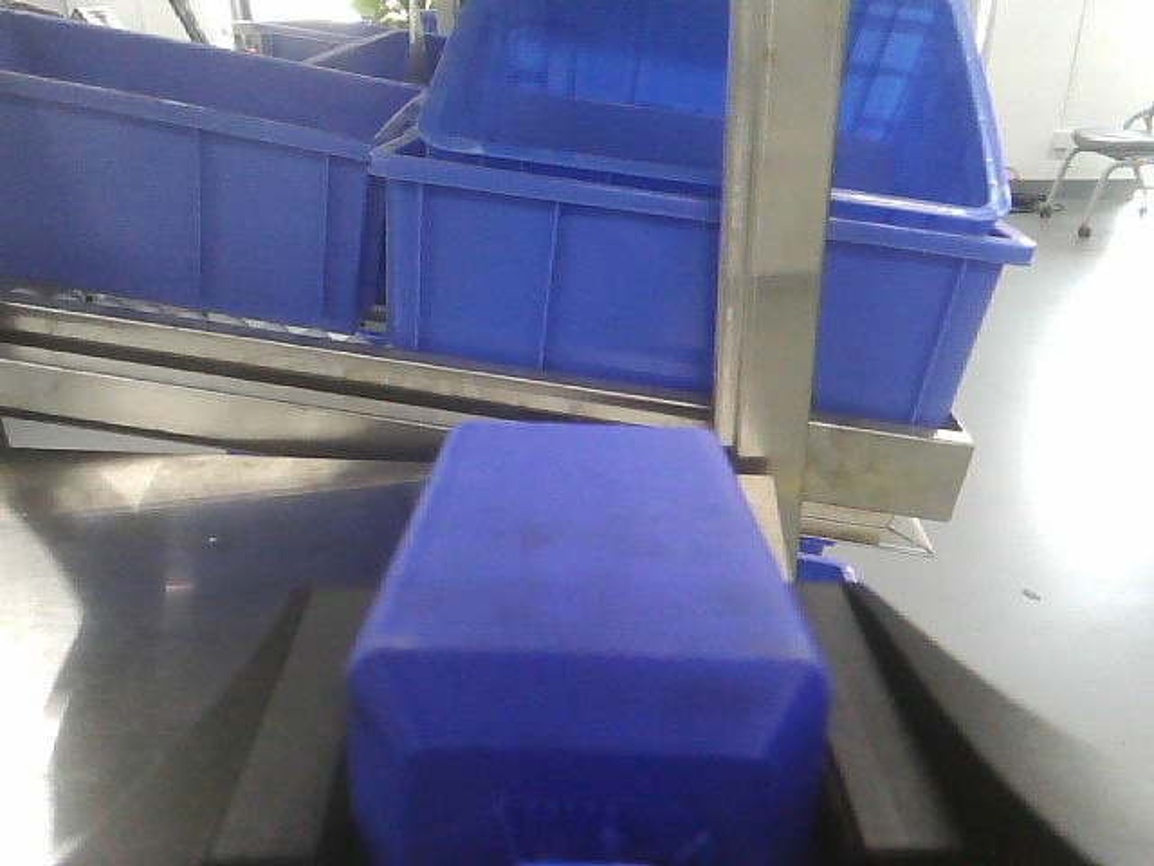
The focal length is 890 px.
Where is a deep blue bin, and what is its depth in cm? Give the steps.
Position in the image: (590, 684)
Endpoints: (357, 644), (814, 644)
Size in pixels = 814 - 357 = 457 px
True size: about 3.9 cm
Depth = focal length * true size / size in pixels = 890 * 3.9 / 457 = 7.6 cm
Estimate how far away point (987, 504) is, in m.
1.981
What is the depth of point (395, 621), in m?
0.080
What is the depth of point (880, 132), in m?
0.897
